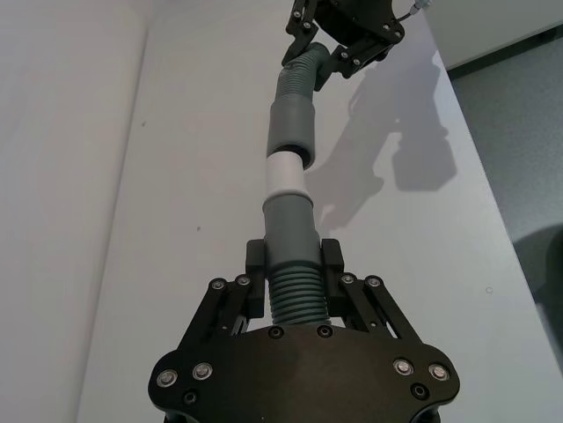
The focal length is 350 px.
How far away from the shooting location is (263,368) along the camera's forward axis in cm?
10.4

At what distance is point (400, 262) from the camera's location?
291 mm

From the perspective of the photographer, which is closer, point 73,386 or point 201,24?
point 73,386

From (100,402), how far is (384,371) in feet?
1.147

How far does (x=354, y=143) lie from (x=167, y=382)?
30.2cm

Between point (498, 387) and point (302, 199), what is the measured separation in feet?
0.630

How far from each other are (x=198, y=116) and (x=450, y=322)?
1.250 feet

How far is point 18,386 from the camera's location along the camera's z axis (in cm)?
31.9

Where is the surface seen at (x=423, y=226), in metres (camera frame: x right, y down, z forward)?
(0.122, 0.012, 0.295)

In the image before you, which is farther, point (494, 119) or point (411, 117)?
point (494, 119)

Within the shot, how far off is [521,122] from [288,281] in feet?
3.729

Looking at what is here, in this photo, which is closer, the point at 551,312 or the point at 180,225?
the point at 180,225

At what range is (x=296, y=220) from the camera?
0.546 ft

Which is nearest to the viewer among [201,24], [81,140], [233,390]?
[233,390]

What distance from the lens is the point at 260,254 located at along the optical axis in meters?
0.163

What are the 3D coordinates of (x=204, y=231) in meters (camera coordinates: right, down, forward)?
(-0.084, 0.020, 0.381)

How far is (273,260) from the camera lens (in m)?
0.160

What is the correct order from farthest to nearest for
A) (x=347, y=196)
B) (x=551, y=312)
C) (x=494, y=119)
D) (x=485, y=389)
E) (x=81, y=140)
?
(x=494, y=119), (x=551, y=312), (x=81, y=140), (x=347, y=196), (x=485, y=389)

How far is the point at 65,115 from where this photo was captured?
1.371 ft

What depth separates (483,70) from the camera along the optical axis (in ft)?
3.659

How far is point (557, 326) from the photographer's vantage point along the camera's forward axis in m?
0.792

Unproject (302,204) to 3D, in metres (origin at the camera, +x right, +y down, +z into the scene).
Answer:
(0.011, -0.004, 0.171)

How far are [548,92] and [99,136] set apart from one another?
1183 millimetres
